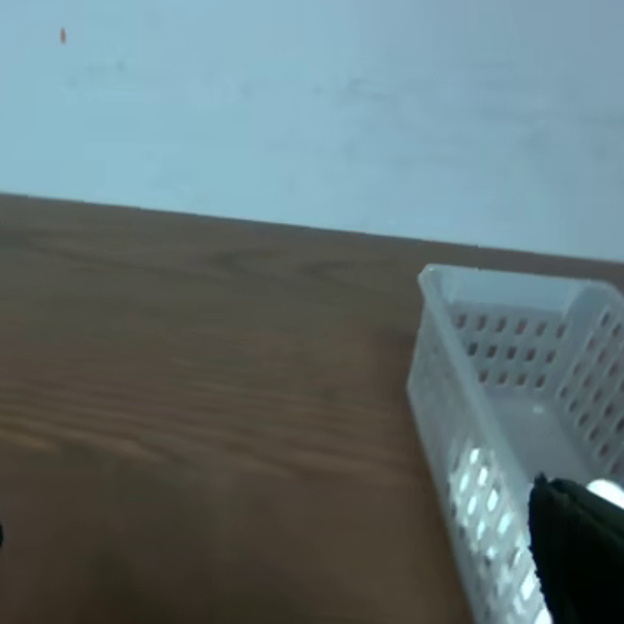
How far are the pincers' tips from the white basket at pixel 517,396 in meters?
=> About 0.357 m.
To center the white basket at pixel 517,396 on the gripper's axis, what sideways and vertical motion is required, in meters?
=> 0.183 m right; 0.160 m down.
